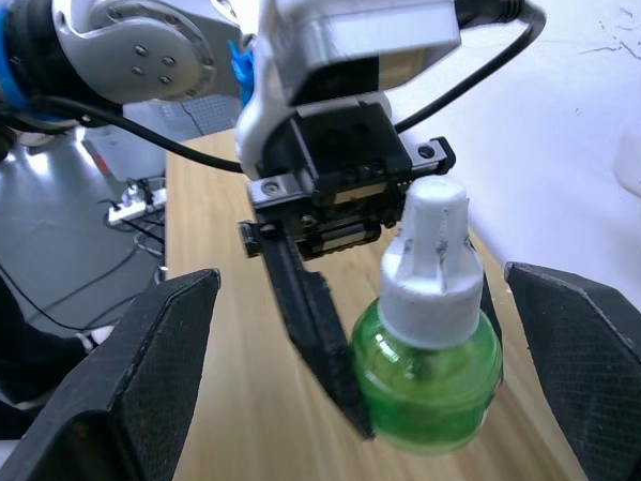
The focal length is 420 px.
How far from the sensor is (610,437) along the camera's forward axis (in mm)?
66

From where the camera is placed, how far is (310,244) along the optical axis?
6.10 inches

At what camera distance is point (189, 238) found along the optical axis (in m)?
0.441

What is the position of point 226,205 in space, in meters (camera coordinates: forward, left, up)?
(0.473, 0.106, 0.039)

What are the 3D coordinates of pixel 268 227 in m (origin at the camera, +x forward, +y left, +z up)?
(0.140, 0.017, 0.004)

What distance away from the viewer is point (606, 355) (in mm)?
66

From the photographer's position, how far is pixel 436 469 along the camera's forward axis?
0.254m

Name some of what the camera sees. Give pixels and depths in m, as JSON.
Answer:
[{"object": "bottle", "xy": [431, 356], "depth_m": 0.099}]

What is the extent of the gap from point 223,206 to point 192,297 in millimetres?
399

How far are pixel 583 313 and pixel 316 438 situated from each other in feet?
0.793

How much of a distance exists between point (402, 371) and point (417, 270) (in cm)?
2.8

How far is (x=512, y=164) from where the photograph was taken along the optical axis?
31.9 cm

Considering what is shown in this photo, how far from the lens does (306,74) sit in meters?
0.092

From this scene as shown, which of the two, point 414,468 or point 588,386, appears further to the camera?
point 414,468

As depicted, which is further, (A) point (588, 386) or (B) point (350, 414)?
(B) point (350, 414)

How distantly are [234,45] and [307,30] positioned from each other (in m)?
0.105

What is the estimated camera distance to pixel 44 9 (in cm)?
18.4

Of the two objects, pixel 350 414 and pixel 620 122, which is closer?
pixel 350 414
